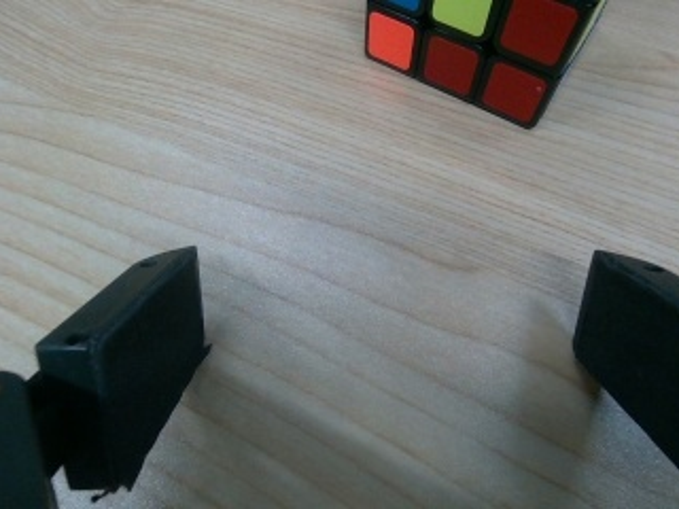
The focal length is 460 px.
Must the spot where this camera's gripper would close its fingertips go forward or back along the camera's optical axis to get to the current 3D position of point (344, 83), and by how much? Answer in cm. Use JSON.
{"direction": "forward", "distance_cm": 2.4}

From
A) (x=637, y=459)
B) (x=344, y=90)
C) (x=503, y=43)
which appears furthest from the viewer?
(x=344, y=90)

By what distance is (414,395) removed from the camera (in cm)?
9.4

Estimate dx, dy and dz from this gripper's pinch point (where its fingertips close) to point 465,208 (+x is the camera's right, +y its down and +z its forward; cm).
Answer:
(2.2, -1.8, 0.3)

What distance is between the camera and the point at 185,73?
0.456 feet

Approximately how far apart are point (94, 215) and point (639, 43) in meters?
0.168

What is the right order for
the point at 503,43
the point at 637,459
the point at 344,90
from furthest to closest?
the point at 344,90, the point at 503,43, the point at 637,459

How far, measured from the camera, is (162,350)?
7.4cm

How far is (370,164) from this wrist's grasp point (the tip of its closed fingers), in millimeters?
32

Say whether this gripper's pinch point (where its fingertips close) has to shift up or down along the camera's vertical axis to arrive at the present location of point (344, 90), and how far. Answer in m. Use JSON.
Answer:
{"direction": "up", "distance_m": 0.055}

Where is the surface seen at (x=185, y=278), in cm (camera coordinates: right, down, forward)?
(-2.7, 0.4, 8.1)

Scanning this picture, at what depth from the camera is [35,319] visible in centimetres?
10.3

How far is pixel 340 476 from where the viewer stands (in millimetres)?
88

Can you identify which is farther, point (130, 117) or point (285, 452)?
point (130, 117)

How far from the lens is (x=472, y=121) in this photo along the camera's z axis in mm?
129

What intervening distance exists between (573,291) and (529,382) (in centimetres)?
2.5

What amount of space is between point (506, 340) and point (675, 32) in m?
0.123

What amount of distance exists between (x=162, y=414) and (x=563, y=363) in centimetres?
7.9

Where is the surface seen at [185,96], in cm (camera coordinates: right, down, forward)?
(-4.5, -4.6, 13.4)

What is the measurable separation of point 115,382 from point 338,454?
0.151 feet

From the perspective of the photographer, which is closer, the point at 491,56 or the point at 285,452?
the point at 285,452

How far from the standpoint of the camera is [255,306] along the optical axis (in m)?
0.104

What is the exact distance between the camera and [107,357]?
6.0 centimetres

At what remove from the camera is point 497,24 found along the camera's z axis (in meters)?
0.110

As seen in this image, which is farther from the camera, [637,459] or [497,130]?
[497,130]

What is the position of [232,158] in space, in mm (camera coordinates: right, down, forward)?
(-29, -26, 124)
